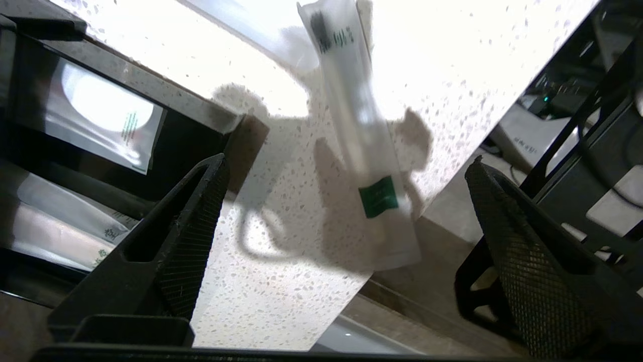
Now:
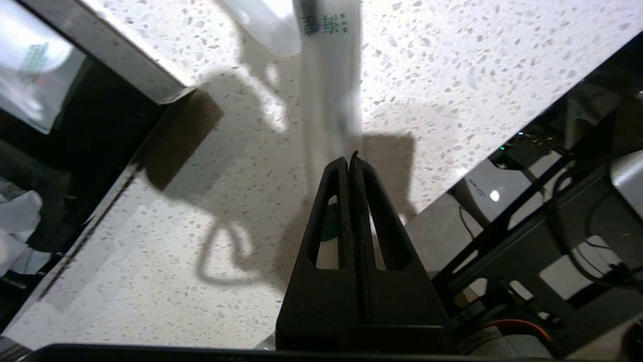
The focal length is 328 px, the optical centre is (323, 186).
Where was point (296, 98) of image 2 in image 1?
[325, 103]
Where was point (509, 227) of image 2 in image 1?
[546, 174]
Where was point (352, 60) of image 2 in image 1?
[364, 62]
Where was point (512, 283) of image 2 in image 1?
[564, 225]
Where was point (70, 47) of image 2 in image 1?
[152, 105]
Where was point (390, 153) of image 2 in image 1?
[414, 131]
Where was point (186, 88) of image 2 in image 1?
[237, 116]
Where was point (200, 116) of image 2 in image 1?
[252, 135]
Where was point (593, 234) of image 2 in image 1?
[634, 164]
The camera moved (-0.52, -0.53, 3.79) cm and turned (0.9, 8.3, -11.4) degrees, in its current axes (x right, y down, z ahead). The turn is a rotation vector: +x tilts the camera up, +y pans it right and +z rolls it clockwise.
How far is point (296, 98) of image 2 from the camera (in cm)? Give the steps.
Match in image 1: (325, 103)
Lens distortion: small
Corrected for the turn = (325, 103) rotated by (-0.9, -8.3, 11.4) degrees = (294, 105)
Disparity in y = 105 - 98 = 7 px, too small to triangulate
Estimated depth ≈ 19.3 cm
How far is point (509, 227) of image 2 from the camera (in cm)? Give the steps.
Match in image 1: (546, 174)
Lens distortion: small
Corrected for the turn = (546, 174) rotated by (-0.9, -8.3, 11.4) degrees = (480, 216)
Disparity in x = 480 - 509 = -29 px
Pixels from centre = 480 - 323 = 157 px
Depth = (focal length × move right - pixels from centre × move ahead) / disparity = (328 × (-0.52) - 157 × 3.79) / (-29) = (-170.56 - 595.03) / (-29) = -765.59 / (-29) = 26.4 cm
